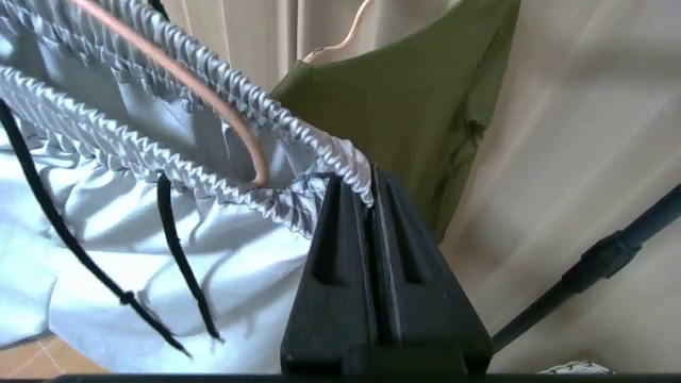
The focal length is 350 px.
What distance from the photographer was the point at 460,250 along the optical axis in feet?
3.217

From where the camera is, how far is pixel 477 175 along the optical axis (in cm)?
76.8

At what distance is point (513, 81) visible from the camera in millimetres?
580
